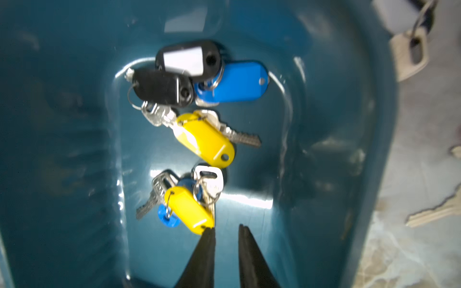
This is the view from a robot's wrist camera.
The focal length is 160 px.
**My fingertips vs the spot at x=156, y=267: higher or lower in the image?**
The fingertips are higher in the image.

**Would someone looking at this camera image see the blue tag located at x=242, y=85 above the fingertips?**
Yes.

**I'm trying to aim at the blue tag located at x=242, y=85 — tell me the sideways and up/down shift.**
Lining up the fingers on the blue tag located at x=242, y=85 means moving them 0.9 cm right and 7.2 cm up.

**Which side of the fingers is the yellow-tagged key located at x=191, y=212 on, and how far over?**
The left/right displacement of the yellow-tagged key located at x=191, y=212 relative to the tool tip is 2.8 cm left.

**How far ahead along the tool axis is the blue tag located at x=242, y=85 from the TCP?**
The forward distance from the fingertips along the approach axis to the blue tag located at x=242, y=85 is 4.6 cm.

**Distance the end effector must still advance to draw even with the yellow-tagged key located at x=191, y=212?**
Depth-wise, along the approach, the yellow-tagged key located at x=191, y=212 lies in front of the fingers by 2.6 cm.

